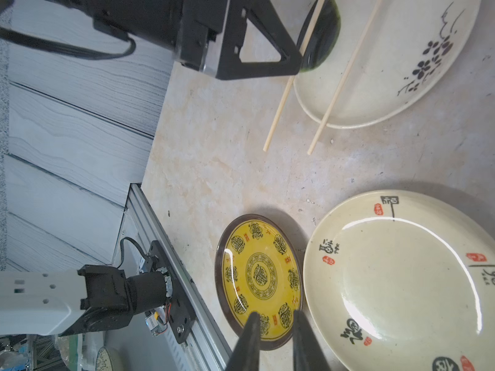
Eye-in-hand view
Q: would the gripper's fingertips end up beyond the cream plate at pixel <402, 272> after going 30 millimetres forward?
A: no
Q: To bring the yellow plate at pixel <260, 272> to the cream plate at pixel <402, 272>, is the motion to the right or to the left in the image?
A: right
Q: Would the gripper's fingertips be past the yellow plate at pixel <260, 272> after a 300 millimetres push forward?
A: yes
